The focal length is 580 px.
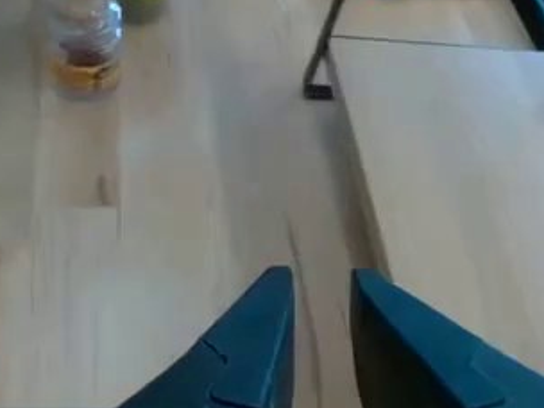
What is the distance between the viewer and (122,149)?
0.32 m

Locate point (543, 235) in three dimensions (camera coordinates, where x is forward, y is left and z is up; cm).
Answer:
(29.3, -13.7, -1.6)

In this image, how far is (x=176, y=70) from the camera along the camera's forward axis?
13.98 inches

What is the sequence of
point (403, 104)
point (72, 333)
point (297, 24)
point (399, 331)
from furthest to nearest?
point (297, 24) > point (403, 104) > point (72, 333) > point (399, 331)

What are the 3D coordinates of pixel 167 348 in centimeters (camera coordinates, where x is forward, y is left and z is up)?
(26.7, 4.8, -6.6)

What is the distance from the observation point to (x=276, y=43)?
0.39 meters

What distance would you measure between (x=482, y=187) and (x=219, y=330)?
0.25 m

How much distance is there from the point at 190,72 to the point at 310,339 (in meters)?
0.18

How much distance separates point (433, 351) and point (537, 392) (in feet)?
0.04

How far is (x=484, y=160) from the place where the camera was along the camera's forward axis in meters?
0.31

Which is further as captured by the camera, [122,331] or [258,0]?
[258,0]

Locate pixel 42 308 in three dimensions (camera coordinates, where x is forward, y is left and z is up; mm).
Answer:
(263, 104, -47)

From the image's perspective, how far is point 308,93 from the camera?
36.8cm

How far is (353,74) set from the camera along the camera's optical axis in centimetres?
32.3

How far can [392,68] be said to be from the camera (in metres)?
0.33

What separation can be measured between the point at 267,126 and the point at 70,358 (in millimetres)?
171

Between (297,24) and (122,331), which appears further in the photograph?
(297,24)

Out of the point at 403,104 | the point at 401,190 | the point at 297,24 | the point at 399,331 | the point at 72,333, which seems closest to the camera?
the point at 399,331

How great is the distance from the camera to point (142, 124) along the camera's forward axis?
328 millimetres

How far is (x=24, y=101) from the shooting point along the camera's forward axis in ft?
1.04

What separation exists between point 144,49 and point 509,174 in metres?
0.23

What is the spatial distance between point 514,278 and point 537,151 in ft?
0.29

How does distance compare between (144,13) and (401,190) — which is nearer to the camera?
(401,190)
